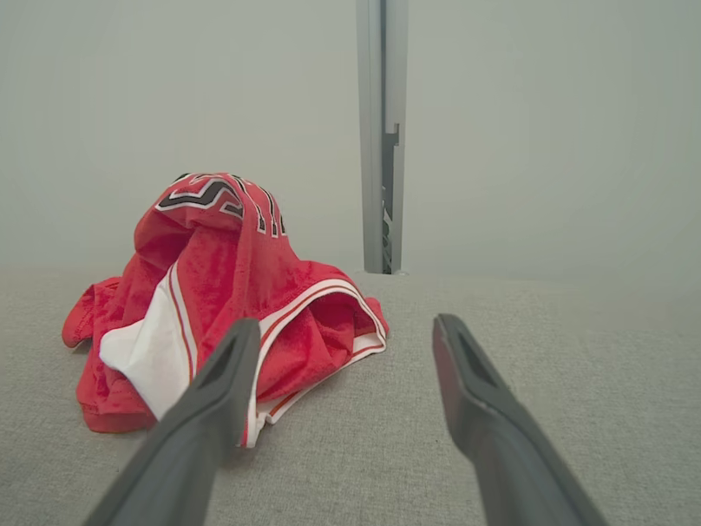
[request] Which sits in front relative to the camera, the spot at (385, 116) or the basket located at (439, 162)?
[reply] No basket in view
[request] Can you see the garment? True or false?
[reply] True
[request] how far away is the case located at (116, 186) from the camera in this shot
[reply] No case visible
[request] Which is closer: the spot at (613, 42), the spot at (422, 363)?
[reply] The spot at (422, 363)
